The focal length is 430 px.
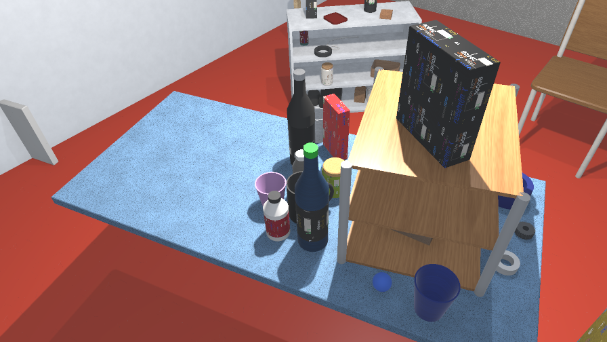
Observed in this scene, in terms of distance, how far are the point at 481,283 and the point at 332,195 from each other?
0.404 metres

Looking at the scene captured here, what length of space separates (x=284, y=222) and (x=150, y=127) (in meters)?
0.667

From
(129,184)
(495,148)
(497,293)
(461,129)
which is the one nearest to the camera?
(461,129)

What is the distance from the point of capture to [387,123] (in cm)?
90.9

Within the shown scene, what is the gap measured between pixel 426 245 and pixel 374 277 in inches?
6.89

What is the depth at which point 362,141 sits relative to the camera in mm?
868

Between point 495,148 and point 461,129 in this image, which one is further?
point 495,148

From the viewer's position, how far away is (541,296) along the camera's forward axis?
1917 mm

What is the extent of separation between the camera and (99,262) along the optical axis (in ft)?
6.954

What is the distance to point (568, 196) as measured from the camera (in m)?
2.340

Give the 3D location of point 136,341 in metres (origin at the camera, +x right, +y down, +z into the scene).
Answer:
(-0.703, 0.718, 1.821)

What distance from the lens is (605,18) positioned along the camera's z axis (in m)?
2.273

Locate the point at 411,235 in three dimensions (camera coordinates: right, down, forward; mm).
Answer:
(264, 157, 1058)

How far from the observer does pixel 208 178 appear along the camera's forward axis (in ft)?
4.109

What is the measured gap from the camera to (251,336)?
5.980 ft

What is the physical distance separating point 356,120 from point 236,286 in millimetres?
1410

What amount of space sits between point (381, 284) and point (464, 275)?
201 millimetres

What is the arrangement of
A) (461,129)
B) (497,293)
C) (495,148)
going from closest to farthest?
(461,129)
(495,148)
(497,293)

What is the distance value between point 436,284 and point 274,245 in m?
0.391

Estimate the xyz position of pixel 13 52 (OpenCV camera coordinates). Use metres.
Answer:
(-1.594, -0.649, 2.374)

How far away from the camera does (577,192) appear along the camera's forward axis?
2.360 m
